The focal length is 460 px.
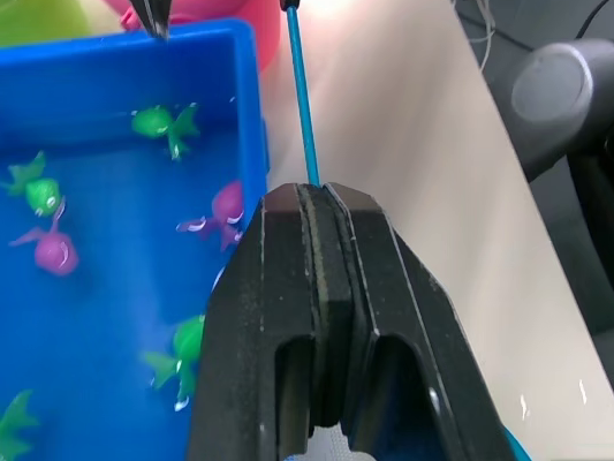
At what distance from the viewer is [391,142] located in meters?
0.29

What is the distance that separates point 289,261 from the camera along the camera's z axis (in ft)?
0.21

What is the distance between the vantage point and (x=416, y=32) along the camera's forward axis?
1.076ft

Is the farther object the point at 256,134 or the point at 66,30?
the point at 66,30

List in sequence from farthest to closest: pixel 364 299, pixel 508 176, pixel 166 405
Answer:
pixel 508 176, pixel 166 405, pixel 364 299

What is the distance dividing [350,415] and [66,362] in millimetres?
200

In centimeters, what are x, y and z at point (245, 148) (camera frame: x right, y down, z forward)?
(-2.8, -3.8, 20.6)

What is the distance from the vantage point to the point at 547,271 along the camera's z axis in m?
0.24

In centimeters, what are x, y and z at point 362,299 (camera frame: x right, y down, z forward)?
(0.7, 0.9, 6.1)

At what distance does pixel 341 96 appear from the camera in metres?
0.30

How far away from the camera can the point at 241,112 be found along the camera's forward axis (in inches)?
8.44

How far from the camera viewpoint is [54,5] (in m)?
0.27

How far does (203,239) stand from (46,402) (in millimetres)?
107

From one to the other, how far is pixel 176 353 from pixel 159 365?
0.033 feet

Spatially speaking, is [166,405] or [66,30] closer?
[166,405]

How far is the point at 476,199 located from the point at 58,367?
24.1 cm

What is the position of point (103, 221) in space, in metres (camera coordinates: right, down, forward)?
(-0.114, -0.005, 0.248)

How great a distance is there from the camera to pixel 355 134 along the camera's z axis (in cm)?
29.0

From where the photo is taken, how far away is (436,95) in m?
0.30

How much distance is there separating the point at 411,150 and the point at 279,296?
24.2 cm

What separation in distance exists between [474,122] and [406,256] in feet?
0.82

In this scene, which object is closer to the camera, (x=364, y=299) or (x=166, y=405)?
(x=364, y=299)

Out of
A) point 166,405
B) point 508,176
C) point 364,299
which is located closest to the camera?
point 364,299
